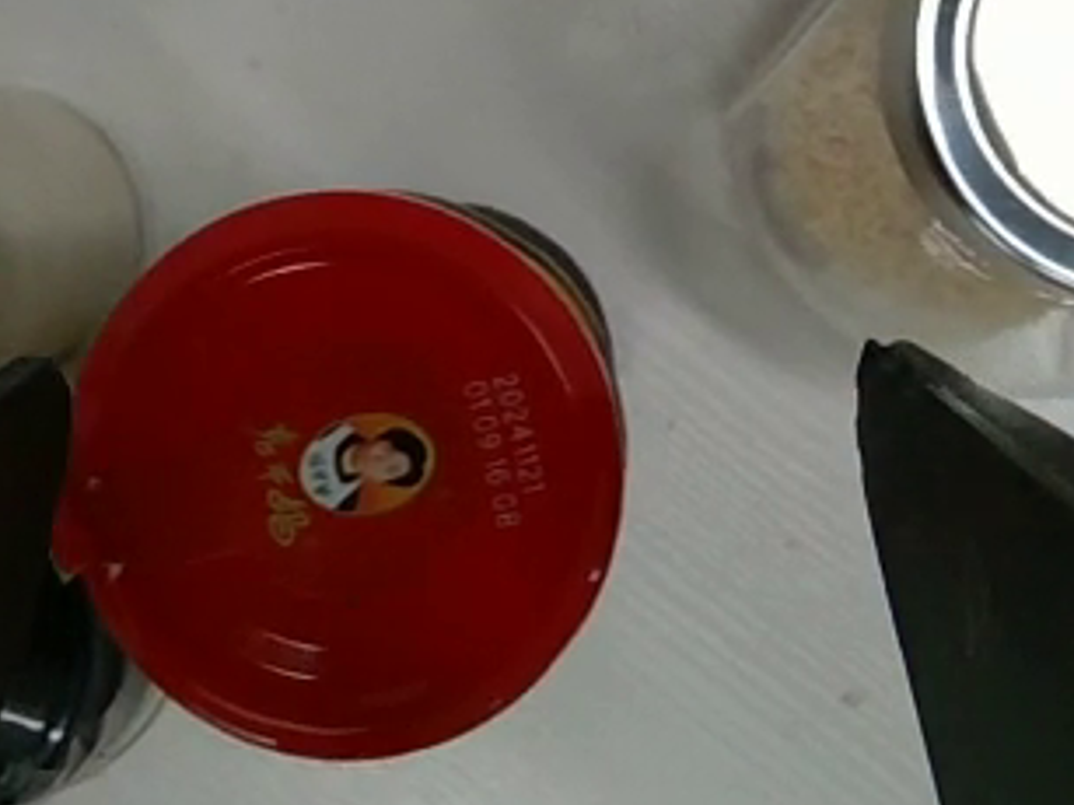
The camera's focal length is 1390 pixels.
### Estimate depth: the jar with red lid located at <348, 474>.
approx. 157 millimetres

